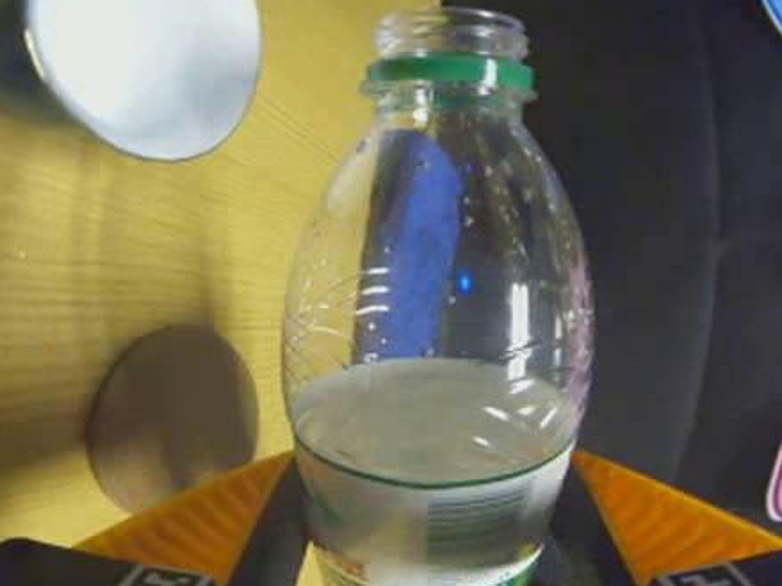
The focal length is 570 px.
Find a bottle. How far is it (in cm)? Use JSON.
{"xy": [437, 344], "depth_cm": 9.9}
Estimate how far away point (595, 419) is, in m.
0.566
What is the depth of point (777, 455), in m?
0.474
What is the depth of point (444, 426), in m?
0.099
